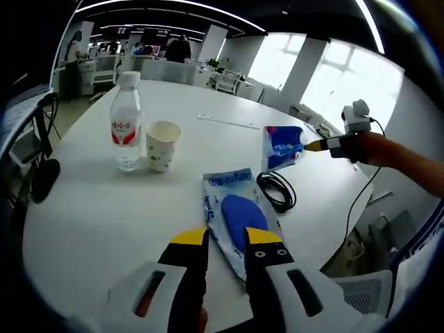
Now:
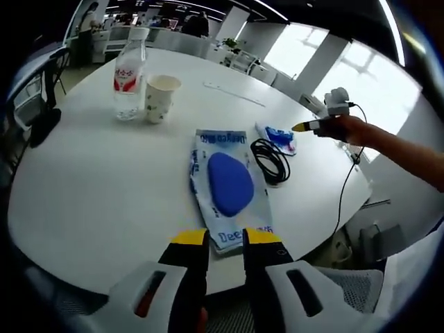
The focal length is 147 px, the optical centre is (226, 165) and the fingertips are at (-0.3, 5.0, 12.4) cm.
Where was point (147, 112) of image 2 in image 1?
[151, 162]
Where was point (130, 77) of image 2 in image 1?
[129, 129]
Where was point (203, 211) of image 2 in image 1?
[228, 256]
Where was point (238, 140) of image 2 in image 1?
[244, 178]
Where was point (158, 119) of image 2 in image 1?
[163, 168]
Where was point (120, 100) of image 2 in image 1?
[120, 151]
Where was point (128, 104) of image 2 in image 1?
[130, 155]
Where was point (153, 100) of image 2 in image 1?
[156, 151]
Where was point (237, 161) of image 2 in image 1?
[247, 200]
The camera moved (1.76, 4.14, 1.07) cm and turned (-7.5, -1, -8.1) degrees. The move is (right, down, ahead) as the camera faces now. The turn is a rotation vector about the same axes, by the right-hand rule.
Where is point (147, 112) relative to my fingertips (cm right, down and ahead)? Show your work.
In image 1: (151, 162)
Lens distortion: too large to triangulate
Estimated depth ≈ 22.8 cm
Right of the camera ≈ -14.5 cm
Down from the camera ≈ -9.7 cm
From the fingertips = (right, down, depth) - fingertips = (-14.5, -9.7, 22.8) - (-0.3, 5.0, 12.4) = (-14.2, -14.7, 10.4) cm
Would the fingertips close on that exact spot? no
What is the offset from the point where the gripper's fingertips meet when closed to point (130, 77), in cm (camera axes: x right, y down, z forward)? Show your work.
In image 1: (129, 129)
Lens distortion: too large to triangulate
Estimated depth ≈ 16.1 cm
Right of the camera ≈ -14.9 cm
Down from the camera ≈ -13.7 cm
From the fingertips = (right, down, depth) - fingertips = (-14.9, -13.7, 16.1) - (-0.3, 5.0, 12.4) = (-14.6, -18.7, 3.7) cm
Would the fingertips close on that exact spot? no
